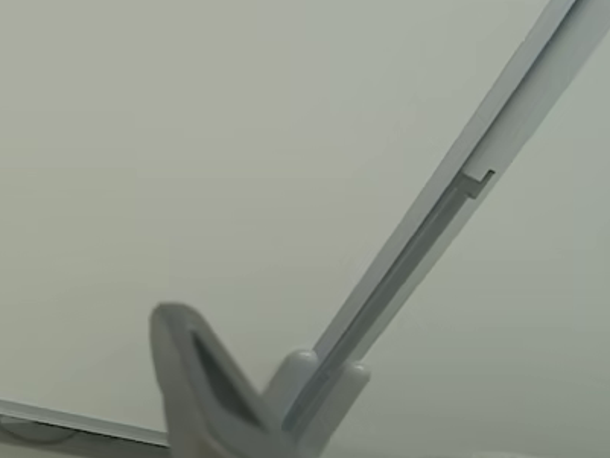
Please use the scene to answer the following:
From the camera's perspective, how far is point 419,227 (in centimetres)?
90.5

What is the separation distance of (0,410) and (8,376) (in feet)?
0.161

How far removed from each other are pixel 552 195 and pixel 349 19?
13.50 inches

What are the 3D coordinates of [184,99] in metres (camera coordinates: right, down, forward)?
(-0.107, -0.121, 0.704)

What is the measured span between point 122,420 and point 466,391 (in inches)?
17.91

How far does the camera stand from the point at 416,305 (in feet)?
3.146

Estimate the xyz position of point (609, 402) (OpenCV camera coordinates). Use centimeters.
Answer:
(39.9, 24.0, 119.2)

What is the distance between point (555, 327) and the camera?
1.070 metres

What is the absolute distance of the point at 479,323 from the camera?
1014 millimetres

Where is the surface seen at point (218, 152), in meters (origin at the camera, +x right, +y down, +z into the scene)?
(-0.081, -0.075, 0.747)

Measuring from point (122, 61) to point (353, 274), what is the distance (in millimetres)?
372

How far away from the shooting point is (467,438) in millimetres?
1128

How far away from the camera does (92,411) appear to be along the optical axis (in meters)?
0.845

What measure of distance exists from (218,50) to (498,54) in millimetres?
282

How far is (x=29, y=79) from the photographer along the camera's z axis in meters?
0.630

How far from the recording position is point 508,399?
1.110 metres

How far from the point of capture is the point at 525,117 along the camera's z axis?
34.69 inches
